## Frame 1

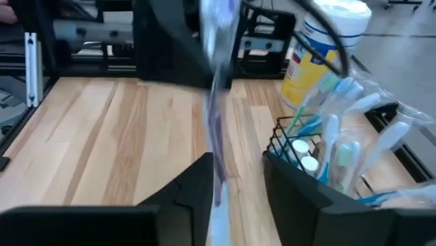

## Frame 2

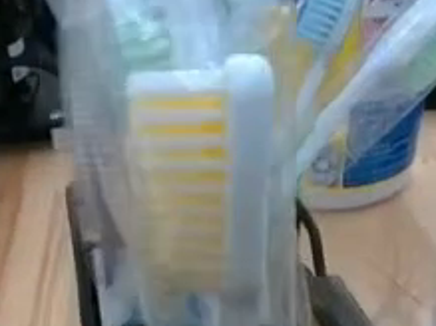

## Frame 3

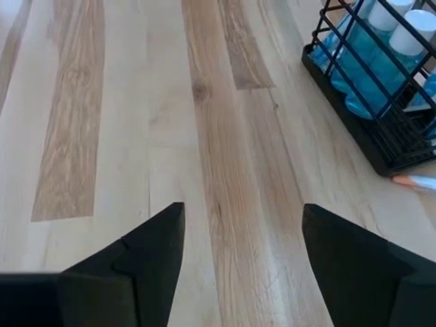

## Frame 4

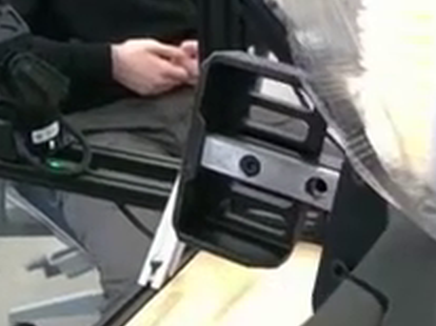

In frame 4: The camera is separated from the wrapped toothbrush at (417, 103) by 8 centimetres.
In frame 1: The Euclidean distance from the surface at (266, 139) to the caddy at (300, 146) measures 14 centimetres.
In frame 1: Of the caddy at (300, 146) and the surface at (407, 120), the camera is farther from the caddy at (300, 146).
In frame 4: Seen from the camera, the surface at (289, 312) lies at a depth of 55 centimetres.
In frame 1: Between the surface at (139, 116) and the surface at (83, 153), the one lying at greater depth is the surface at (139, 116).
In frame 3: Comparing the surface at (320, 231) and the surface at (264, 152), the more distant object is the surface at (264, 152).
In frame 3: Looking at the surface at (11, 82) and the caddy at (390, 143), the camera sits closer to the caddy at (390, 143).
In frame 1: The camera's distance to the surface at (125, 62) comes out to 56 centimetres.
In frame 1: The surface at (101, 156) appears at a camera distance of 38 centimetres.
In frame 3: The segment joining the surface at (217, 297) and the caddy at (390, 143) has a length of 18 centimetres.
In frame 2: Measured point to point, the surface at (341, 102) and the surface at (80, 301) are 18 centimetres apart.
